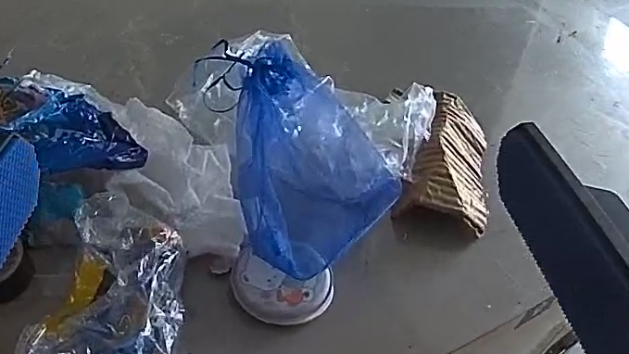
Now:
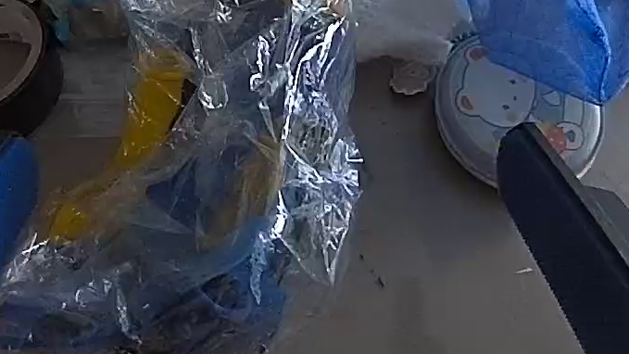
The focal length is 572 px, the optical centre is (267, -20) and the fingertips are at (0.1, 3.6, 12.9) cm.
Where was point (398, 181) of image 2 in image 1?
[212, 316]
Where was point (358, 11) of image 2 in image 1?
[190, 234]
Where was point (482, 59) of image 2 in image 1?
[254, 256]
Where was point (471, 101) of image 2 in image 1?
[249, 277]
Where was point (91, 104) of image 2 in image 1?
[49, 279]
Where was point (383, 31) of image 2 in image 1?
[202, 242]
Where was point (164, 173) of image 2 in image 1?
[97, 311]
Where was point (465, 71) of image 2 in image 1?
[247, 262]
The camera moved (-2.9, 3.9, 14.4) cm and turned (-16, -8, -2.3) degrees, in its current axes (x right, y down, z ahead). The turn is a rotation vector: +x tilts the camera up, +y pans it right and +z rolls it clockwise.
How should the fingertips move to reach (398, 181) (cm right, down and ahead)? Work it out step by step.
Same point in image 1: (212, 316)
Lens distortion: too large to triangulate
Depth by eye ≈ 13.6 cm
Right of the camera ≈ 3.3 cm
Down from the camera ≈ 5.1 cm
Offset = (right, down, depth) - fingertips = (3.3, 5.1, 13.6) - (0.1, 3.6, 12.9) = (3.2, 1.5, 0.7) cm
Between the fingers? maybe
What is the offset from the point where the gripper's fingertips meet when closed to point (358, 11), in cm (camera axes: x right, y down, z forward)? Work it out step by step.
Same point in image 1: (190, 234)
Lens distortion: too large to triangulate
Depth by eye ≈ 16.4 cm
Right of the camera = (x - centre x) × depth / focal length = (358 - 267) × 16.4 / 572 = 2.6 cm
Down from the camera = (y - centre y) × depth / focal length = (11 - (-20)) × 16.4 / 572 = 0.9 cm
Offset = (right, down, depth) - fingertips = (2.6, 0.9, 16.4) - (0.1, 3.6, 12.9) = (2.5, -2.7, 3.5) cm
Between the fingers? no
